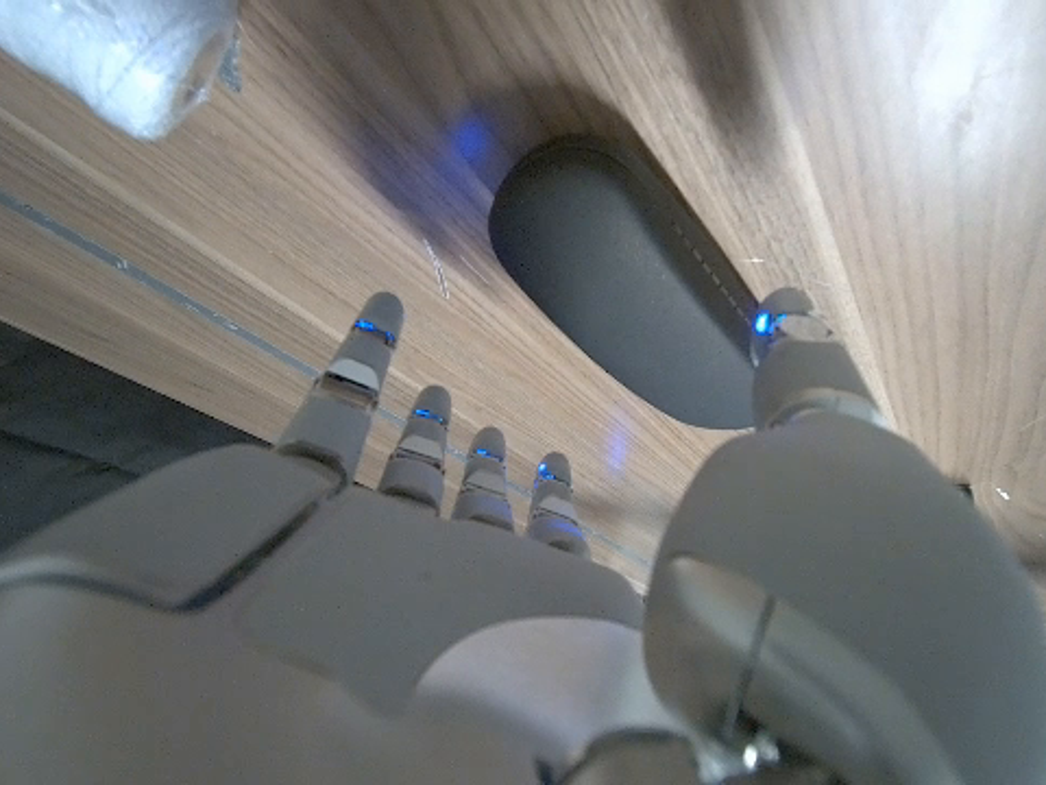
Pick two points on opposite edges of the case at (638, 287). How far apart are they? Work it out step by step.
Physical size ≈ 7.5 cm
Opposite edges: (579, 348), (702, 224)
Apparent size = √((702 - 579)² + (348 - 224)²) = 175 px
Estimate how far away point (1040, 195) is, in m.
0.15
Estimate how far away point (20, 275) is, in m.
0.34
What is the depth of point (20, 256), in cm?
31.0
